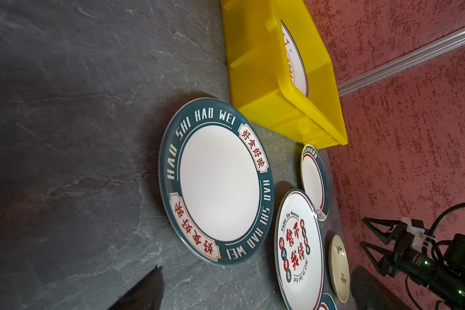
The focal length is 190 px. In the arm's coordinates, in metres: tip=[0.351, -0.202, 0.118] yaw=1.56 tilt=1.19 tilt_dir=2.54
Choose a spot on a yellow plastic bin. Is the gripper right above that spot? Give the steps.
Yellow plastic bin: at (268, 98)
Spot straight below the gripper: (146, 269)
Error right in the picture ~ 0.083 m
Error up in the picture ~ 0.191 m
Picture right, in the arm's axes = (cos(yaw), sin(yaw)) = (cos(1.56), sin(1.56)) = (0.011, 1.000)
Picture up, in the arm's axes = (-sin(yaw), cos(yaw)) = (-1.000, 0.011)
Move = error right * picture right + error up * picture up = 0.083 * (0.011, 1.000) + 0.191 * (-1.000, 0.011) = (-0.190, 0.085) m
Target = tip + move = (0.351, -0.202) + (-0.190, 0.085) = (0.161, -0.117) m
Distance to move = sqrt((-0.190)**2 + 0.085**2) = 0.208 m
Lined up (within 0.02 m)? 0.208 >= 0.02, so no
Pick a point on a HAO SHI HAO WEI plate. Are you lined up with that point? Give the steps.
HAO SHI HAO WEI plate: at (215, 170)
Spot straight below the gripper: (146, 269)
Error right in the picture ~ 0.054 m
Error up in the picture ~ 0.098 m
Picture right, in the arm's axes = (cos(yaw), sin(yaw)) = (cos(1.56), sin(1.56)) = (0.011, 1.000)
Picture up, in the arm's axes = (-sin(yaw), cos(yaw)) = (-1.000, 0.011)
Move = error right * picture right + error up * picture up = 0.054 * (0.011, 1.000) + 0.098 * (-1.000, 0.011) = (-0.097, 0.055) m
Target = tip + move = (0.351, -0.202) + (-0.097, 0.055) = (0.254, -0.147) m
Distance to move = sqrt((-0.097)**2 + 0.055**2) = 0.112 m
Lined up (within 0.02 m)? 0.112 >= 0.02, so no
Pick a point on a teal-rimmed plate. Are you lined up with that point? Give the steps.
Teal-rimmed plate: at (313, 172)
Spot straight below the gripper: (146, 269)
Error right in the picture ~ 0.389 m
Error up in the picture ~ 0.204 m
Picture right, in the arm's axes = (cos(yaw), sin(yaw)) = (cos(1.56), sin(1.56)) = (0.011, 1.000)
Picture up, in the arm's axes = (-sin(yaw), cos(yaw)) = (-1.000, 0.011)
Move = error right * picture right + error up * picture up = 0.389 * (0.011, 1.000) + 0.204 * (-1.000, 0.011) = (-0.200, 0.391) m
Target = tip + move = (0.351, -0.202) + (-0.200, 0.391) = (0.151, 0.189) m
Distance to move = sqrt((-0.200)**2 + 0.391**2) = 0.439 m
Lined up (within 0.02 m)? 0.439 >= 0.02, so no
